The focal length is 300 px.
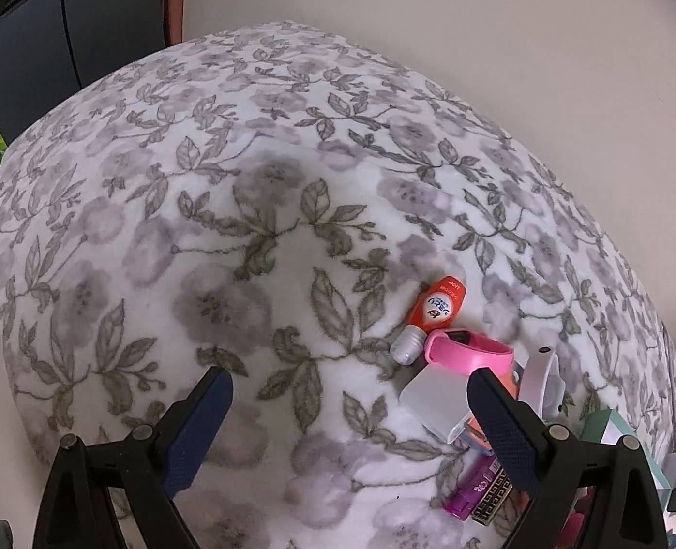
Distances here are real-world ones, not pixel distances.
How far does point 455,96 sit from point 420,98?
0.09 metres

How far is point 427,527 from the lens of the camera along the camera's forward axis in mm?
138

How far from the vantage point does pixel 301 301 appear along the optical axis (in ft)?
0.66

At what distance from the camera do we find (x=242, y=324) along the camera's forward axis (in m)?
0.19

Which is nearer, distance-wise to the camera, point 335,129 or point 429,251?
point 429,251

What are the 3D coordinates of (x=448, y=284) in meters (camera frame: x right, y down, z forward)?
(0.080, 0.007, 0.207)

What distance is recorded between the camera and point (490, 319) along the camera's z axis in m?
0.22

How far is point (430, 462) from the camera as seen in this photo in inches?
6.39

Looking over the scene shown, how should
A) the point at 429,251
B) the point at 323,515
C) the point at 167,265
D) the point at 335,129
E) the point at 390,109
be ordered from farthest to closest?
1. the point at 390,109
2. the point at 335,129
3. the point at 429,251
4. the point at 167,265
5. the point at 323,515

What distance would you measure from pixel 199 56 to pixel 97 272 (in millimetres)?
423

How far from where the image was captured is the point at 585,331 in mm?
230

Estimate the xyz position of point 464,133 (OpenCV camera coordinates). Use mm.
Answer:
(171, -196, 349)

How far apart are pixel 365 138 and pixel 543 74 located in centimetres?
32.0

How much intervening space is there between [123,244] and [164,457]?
0.20 meters

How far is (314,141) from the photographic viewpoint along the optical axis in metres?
0.28

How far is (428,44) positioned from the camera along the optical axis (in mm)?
393

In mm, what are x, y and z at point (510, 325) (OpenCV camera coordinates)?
(148, 43, 221)

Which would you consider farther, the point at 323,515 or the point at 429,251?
the point at 429,251

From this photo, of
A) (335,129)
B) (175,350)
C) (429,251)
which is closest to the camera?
(175,350)

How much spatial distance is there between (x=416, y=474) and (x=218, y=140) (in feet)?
1.10

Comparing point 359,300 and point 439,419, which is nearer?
point 439,419

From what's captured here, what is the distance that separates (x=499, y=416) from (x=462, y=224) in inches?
8.46

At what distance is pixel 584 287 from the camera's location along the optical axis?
261mm
